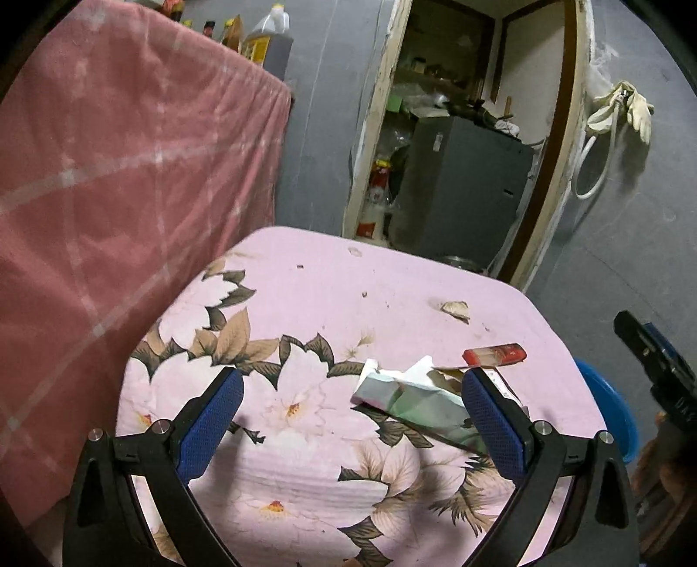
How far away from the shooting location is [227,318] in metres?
0.20

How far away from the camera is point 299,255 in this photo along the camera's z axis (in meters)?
0.32

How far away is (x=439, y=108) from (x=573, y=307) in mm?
1445

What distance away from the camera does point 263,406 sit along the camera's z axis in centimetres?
14.3

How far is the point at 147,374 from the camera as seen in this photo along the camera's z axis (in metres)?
0.13

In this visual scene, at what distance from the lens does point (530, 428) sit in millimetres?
61

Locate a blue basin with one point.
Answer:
(610,410)

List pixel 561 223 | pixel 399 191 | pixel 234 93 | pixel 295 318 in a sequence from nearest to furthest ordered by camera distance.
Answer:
pixel 295 318
pixel 234 93
pixel 561 223
pixel 399 191

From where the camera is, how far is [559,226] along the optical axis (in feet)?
2.50

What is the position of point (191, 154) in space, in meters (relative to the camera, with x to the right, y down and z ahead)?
(-0.163, -0.144, 0.212)

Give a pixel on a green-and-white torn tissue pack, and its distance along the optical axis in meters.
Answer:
(410, 397), 0.148 meters

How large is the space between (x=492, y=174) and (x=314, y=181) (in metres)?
0.86

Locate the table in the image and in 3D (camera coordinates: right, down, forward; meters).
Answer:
(305, 305), at (-0.040, 0.011, 0.241)

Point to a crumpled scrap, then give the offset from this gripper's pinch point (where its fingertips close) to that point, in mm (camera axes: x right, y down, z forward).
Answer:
(455, 309), offset (123, -18, 165)

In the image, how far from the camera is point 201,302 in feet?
0.68

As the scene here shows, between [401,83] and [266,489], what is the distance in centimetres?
210.8

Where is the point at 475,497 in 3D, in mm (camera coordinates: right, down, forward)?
(77, 125, 116)

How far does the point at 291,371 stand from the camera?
0.570ft

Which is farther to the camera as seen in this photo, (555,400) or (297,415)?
(555,400)

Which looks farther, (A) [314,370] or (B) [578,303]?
(B) [578,303]

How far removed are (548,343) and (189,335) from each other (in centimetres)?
39.1
